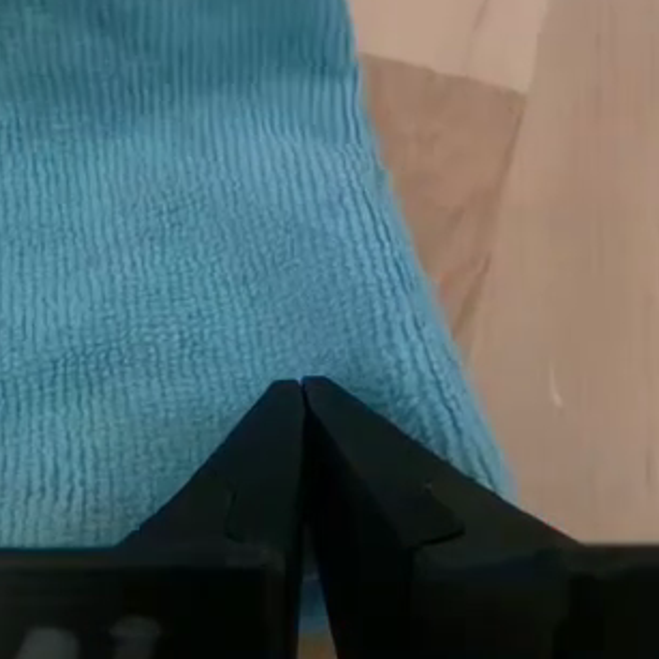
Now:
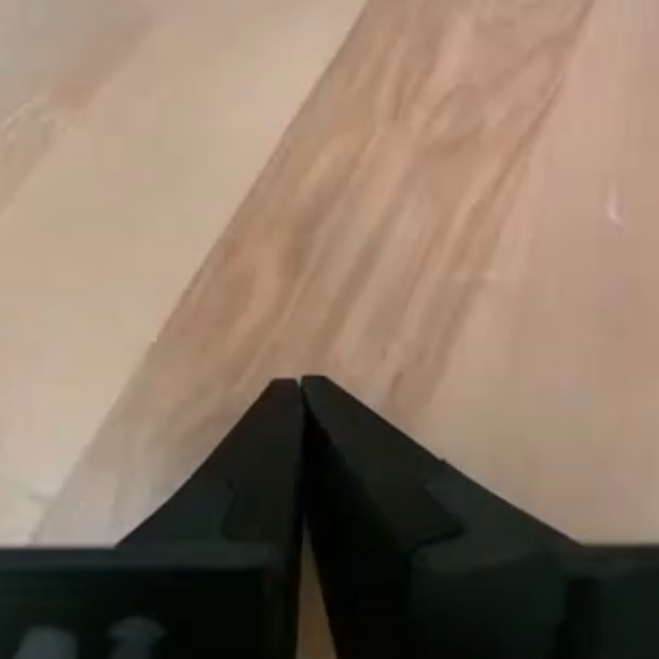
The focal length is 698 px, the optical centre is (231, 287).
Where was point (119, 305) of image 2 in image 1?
hidden
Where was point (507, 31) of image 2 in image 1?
[433, 188]
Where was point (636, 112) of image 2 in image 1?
[567, 278]
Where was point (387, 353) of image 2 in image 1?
hidden
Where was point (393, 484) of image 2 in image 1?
on the gripper
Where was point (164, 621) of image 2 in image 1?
on the gripper
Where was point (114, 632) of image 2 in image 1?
on the gripper
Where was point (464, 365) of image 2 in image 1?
hidden
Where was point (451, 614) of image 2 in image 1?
on the gripper
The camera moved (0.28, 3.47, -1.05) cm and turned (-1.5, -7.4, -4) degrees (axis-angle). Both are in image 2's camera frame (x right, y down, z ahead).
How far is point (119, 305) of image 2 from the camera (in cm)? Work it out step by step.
In image 1: hidden, so can't triangulate
Estimated depth ≈ 12.6 cm
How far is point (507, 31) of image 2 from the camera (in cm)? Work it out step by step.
In image 1: (433, 188)
Lens distortion: small
Corrected for the turn = (433, 188) rotated by (1.5, 7.4, 4) degrees = (544, 182)
Shift in y = 182 - 31 = 151 px
Pixels from centre = 182 - 287 = -105 px
Depth = (focal length · move down - pixels from centre · move ahead) / shift = (698 · 3.47 - (-105) · (-1.05)) / 151 = (2422.06 - 110.25) / 151 = 2311.81 / 151 = 15.3 cm
